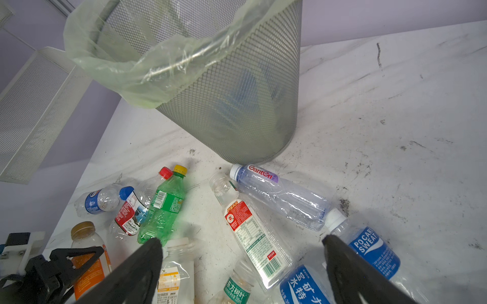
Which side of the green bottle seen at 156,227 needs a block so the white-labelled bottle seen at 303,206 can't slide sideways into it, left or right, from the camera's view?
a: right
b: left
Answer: a: right
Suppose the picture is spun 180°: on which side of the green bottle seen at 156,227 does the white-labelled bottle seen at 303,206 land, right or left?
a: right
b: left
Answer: b: left
